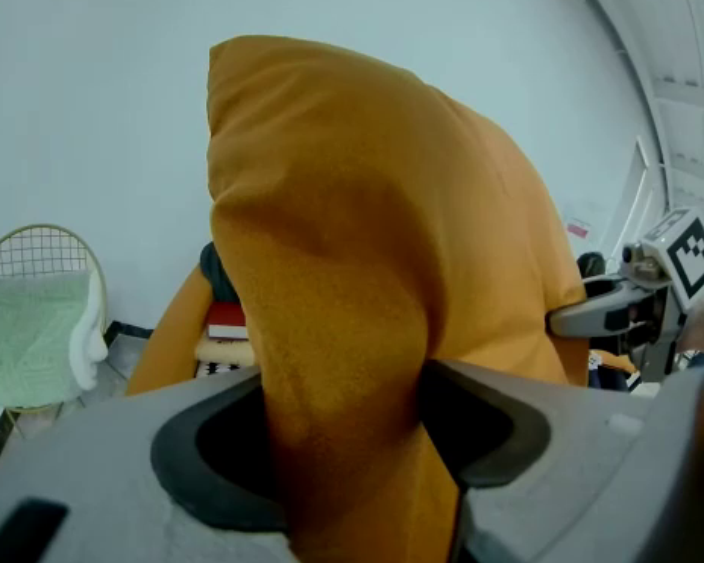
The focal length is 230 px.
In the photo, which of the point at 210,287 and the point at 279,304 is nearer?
the point at 279,304

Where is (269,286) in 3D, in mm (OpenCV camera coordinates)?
(-24, 2, 66)

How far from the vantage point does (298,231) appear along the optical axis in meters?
0.067

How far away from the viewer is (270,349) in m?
0.066

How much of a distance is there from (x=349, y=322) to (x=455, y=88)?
1.132 meters

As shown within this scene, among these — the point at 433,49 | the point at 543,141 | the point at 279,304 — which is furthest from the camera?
the point at 543,141

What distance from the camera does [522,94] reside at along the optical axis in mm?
770

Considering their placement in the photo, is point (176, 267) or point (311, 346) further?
point (176, 267)

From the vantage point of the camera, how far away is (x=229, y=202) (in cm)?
6.5

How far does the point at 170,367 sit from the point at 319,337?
66.5cm

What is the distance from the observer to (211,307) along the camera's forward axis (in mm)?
769

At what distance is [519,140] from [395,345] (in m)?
1.419

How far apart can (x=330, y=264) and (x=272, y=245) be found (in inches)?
0.73

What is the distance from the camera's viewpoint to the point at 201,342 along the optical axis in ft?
2.179

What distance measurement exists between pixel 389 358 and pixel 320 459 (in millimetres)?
43

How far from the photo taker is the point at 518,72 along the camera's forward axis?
2.302 ft

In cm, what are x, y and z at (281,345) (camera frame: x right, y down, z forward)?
(-2.1, 1.9, 6.6)

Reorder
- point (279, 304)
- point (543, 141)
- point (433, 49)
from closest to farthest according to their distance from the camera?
1. point (279, 304)
2. point (433, 49)
3. point (543, 141)

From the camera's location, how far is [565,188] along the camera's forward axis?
1.168 m

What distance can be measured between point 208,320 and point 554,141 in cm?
198.8

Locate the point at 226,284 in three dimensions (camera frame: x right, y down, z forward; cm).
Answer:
(-46.8, 1.9, 80.1)

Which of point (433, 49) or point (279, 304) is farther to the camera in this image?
point (433, 49)

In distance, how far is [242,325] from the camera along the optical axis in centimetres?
72.5
